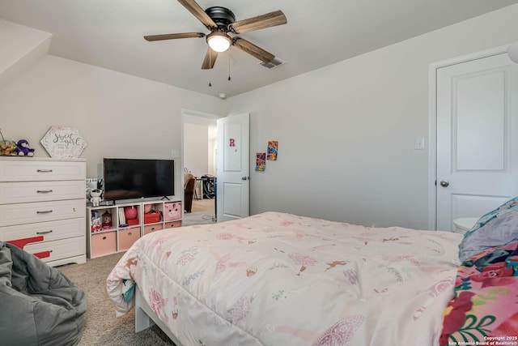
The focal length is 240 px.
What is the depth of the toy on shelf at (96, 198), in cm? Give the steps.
Opposite edges: (96, 189), (96, 206)
Physical size ≈ 21.8 cm
Size in pixels = 206 − 189 = 17 px
Depth = focal length × physical size ÷ size in pixels = 240 × 21.8 ÷ 17 = 307.8 cm
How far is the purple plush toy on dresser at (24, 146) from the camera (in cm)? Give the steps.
Opposite edges: (15, 149), (34, 149)
Physical size ≈ 20.4 cm
Size in pixels = 34 − 15 = 19 px
Depth = focal length × physical size ÷ size in pixels = 240 × 20.4 ÷ 19 = 257.7 cm
